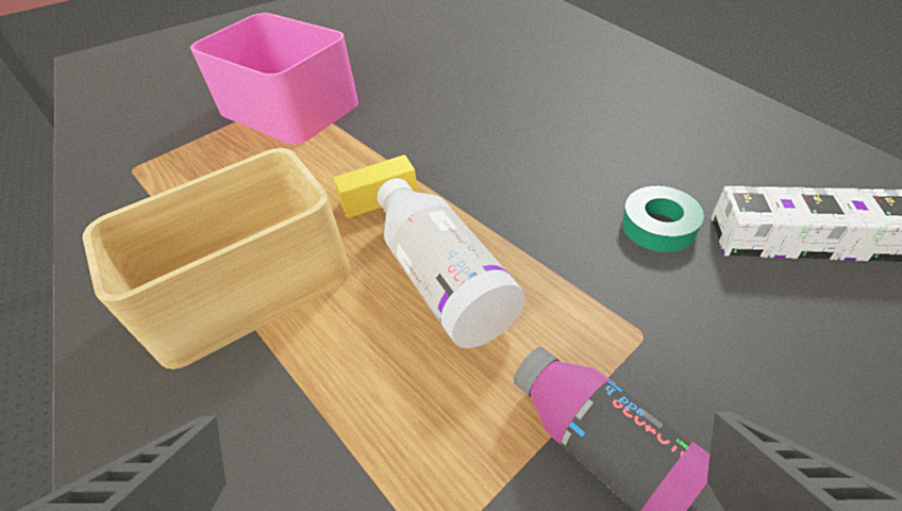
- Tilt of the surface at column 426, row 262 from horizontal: 44°
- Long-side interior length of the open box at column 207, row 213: 14.9 cm
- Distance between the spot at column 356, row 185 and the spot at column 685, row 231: 28.0 cm
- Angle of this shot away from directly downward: 43°
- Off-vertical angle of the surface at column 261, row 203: 0°
